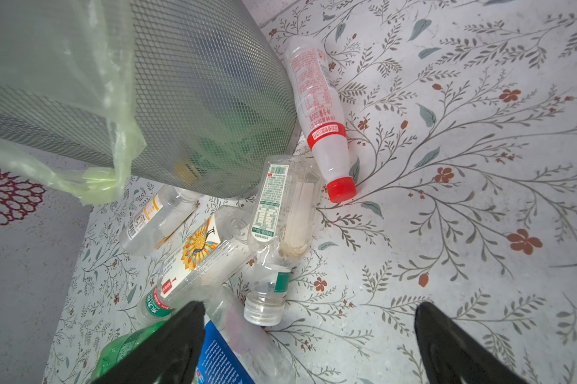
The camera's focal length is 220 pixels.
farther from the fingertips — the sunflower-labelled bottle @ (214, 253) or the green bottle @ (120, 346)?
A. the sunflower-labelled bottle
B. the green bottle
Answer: B.
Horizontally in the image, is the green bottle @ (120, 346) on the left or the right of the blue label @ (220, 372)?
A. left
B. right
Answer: A.
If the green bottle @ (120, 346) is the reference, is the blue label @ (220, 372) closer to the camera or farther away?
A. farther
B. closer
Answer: B.
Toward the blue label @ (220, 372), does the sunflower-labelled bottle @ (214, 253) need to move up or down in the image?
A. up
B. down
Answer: B.
